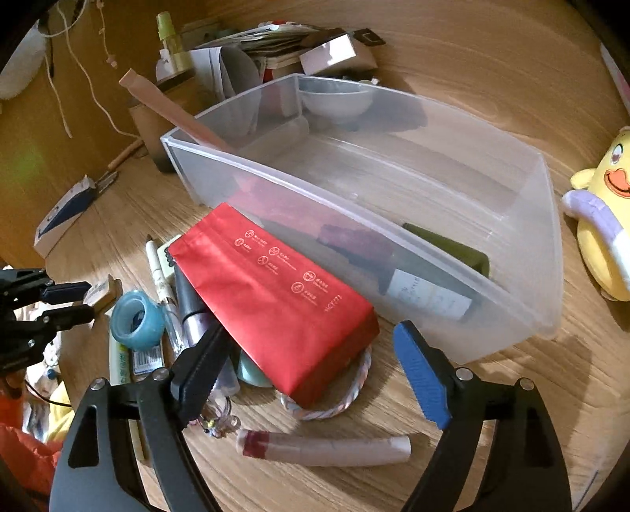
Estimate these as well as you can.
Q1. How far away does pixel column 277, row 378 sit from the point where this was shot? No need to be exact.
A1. about 9 centimeters

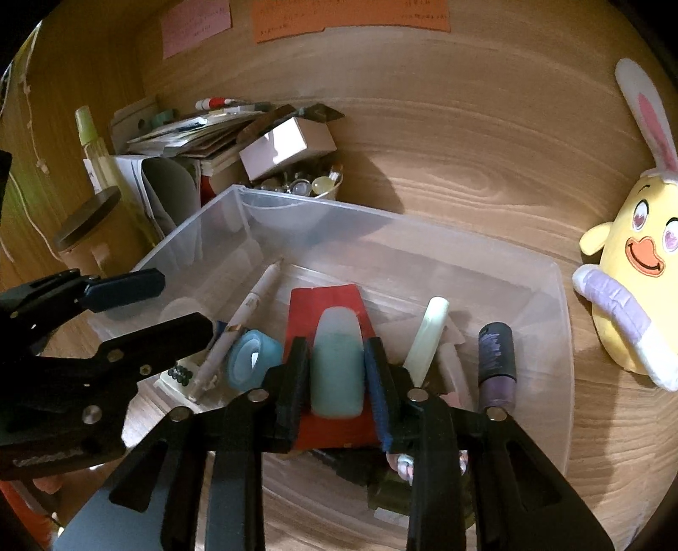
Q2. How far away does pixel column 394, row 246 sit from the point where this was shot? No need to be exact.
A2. about 17 centimeters

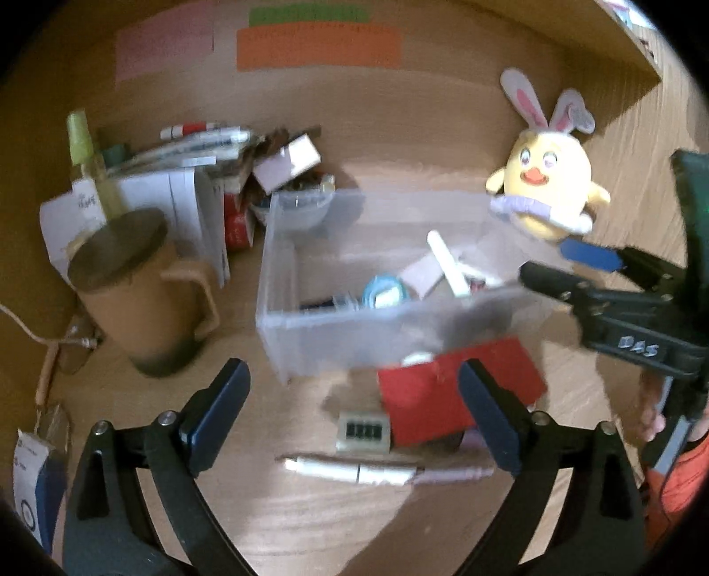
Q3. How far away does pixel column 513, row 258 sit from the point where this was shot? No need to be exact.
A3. about 27 centimeters

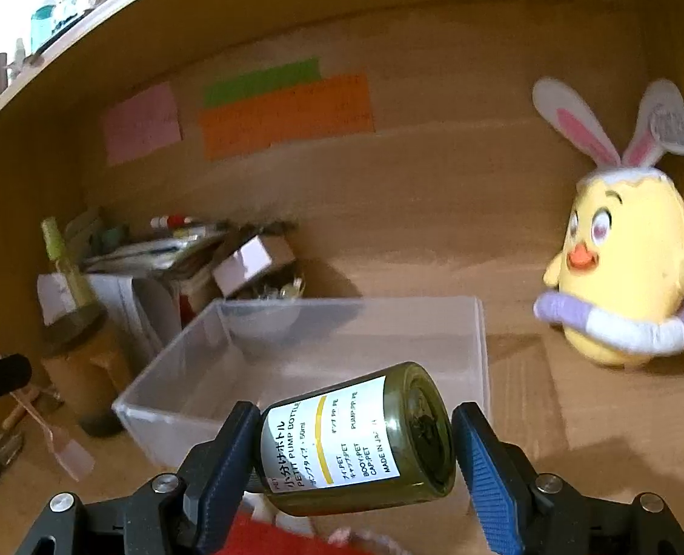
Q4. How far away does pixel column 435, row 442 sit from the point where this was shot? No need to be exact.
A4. about 9 centimeters

